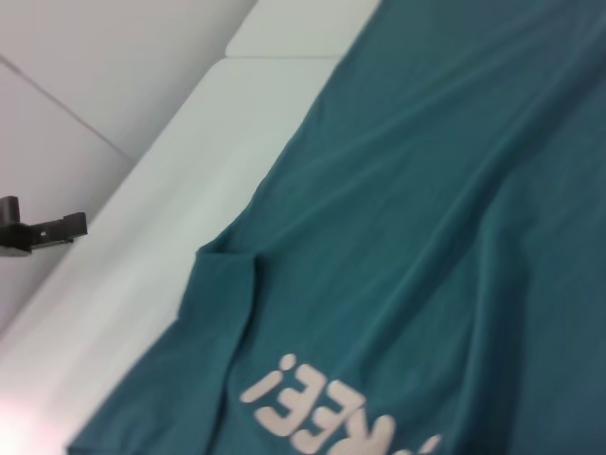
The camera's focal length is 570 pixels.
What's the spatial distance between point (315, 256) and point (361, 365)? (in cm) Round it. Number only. 12
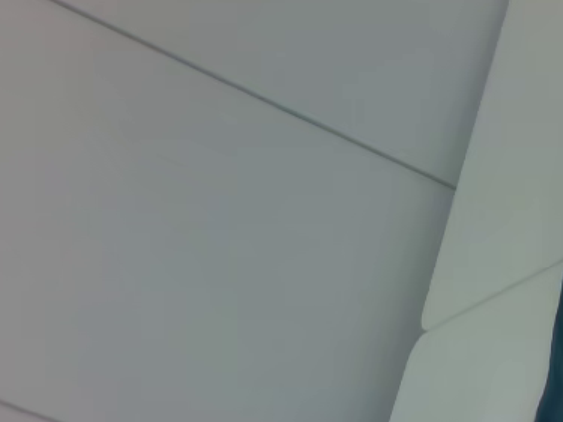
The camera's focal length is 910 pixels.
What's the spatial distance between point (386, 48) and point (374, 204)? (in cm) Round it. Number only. 19
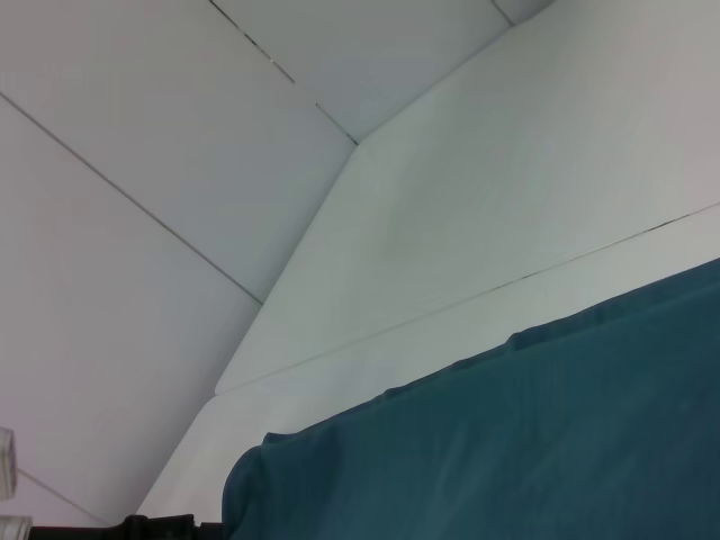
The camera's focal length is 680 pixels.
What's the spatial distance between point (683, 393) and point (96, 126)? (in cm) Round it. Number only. 94
